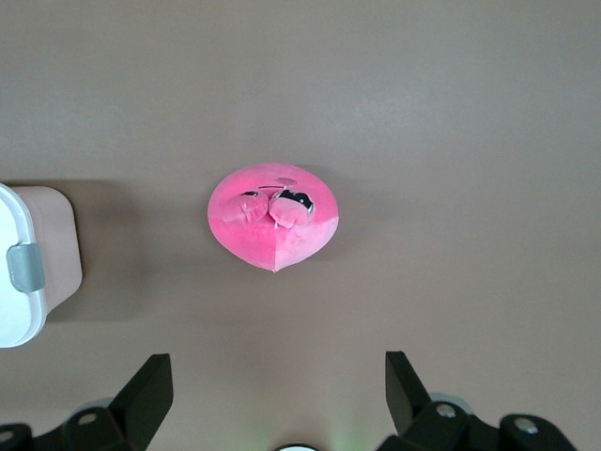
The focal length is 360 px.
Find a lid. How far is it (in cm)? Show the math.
Position in the image: (22, 270)
Opposite edges: (23, 203), (23, 343)
Size in pixels = 343 - 203 = 140 px
Real size ≈ 19.7 cm
Distance from the camera = focal length × real size / size in pixels = 360 × 19.7 / 140 = 50.7 cm
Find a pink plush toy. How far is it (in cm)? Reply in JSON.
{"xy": [272, 210], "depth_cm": 43.2}
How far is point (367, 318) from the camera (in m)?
0.64
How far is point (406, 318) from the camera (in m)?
0.64
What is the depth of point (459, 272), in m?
0.62
